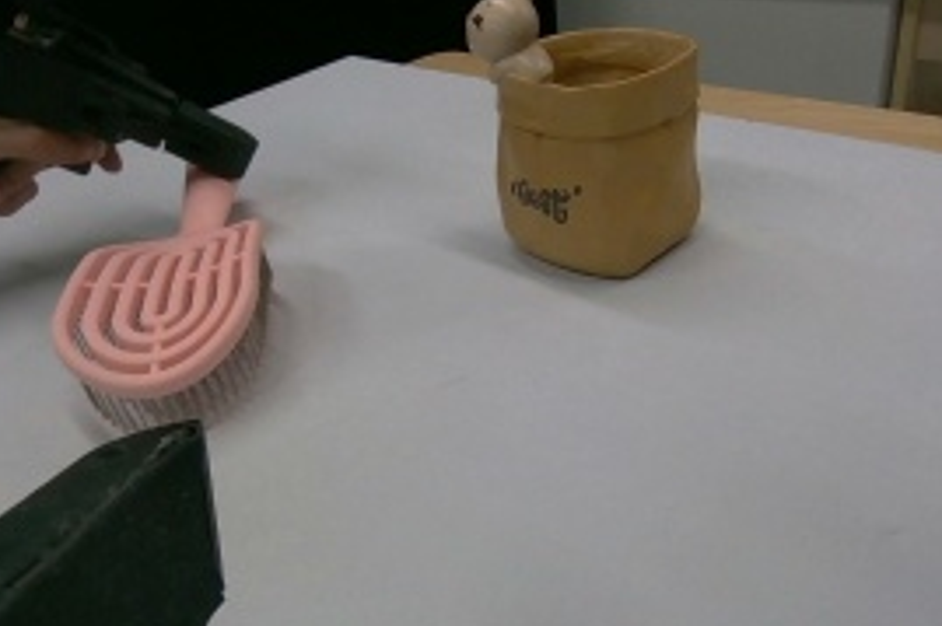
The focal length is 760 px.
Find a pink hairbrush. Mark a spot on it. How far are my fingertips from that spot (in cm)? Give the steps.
Where the fingertips would meet: pixel (576, 439), depth ≈ 11.2 cm
Pink hairbrush: pixel (159, 313), depth ≈ 27.6 cm
Ahead = object depth - fingertip depth = 27.6 - 11.2 = 16.4 cm
Right of the fingertips ≈ -13.9 cm
Down from the fingertips ≈ -3.6 cm
Distance = √(ahead² + right² + down²) = √(16.4² + (-13.9)² + (-3.6)²) = 21.8 cm
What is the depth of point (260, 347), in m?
0.300
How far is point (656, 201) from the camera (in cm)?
29.1
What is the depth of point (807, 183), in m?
0.348
